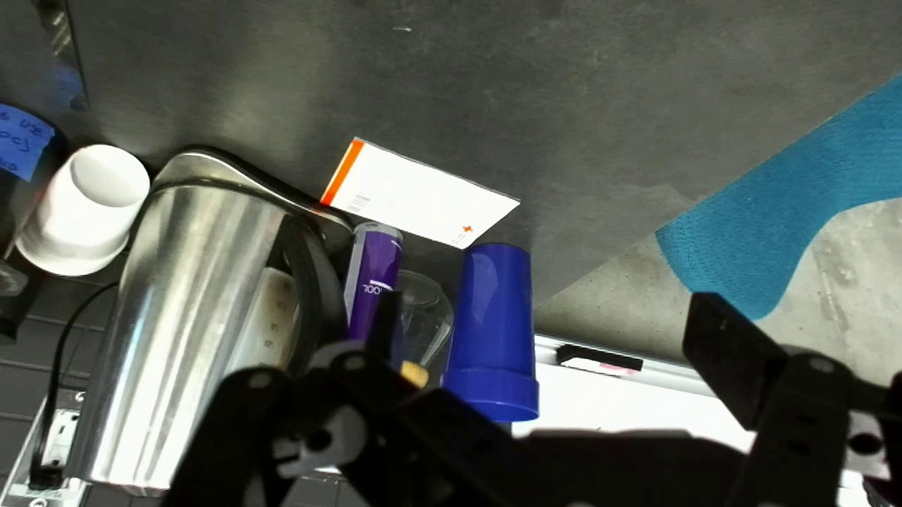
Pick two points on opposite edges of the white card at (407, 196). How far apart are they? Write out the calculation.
Actual span ≈ 14.3 cm
Endpoints: (336, 169), (490, 228)
Apparent span = √((490 - 336)² + (228 - 169)²) = 165 px
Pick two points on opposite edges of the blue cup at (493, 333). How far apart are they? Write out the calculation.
Actual span ≈ 7.1 cm
Endpoints: (452, 336), (532, 331)
Apparent span = √((532 - 452)² + (336 - 331)²) = 80 px
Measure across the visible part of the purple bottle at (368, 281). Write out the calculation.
Actual span ≈ 4.2 cm
Endpoints: (347, 278), (394, 286)
Apparent span = √((394 - 347)² + (286 - 278)²) = 48 px
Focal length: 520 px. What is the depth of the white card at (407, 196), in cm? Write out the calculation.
Depth = focal length × actual span / apparent span = 520 × 14.3 / 165 = 45.1 cm
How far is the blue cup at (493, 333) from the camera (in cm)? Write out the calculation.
Depth = focal length × actual span / apparent span = 520 × 7.1 / 80 = 46.1 cm
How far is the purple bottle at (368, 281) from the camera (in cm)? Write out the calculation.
Depth = focal length × actual span / apparent span = 520 × 4.2 / 48 = 45.5 cm
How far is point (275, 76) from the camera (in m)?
0.323
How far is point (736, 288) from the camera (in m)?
0.706
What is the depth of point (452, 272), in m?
0.544
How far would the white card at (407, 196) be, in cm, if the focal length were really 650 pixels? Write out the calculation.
Depth = focal length × actual span / apparent span = 650 × 14.3 / 165 = 56.3 cm
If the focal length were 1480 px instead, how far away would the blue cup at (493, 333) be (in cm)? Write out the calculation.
Depth = focal length × actual span / apparent span = 1480 × 7.1 / 80 = 131.3 cm
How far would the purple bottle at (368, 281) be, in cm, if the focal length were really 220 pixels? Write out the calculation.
Depth = focal length × actual span / apparent span = 220 × 4.2 / 48 = 19.2 cm
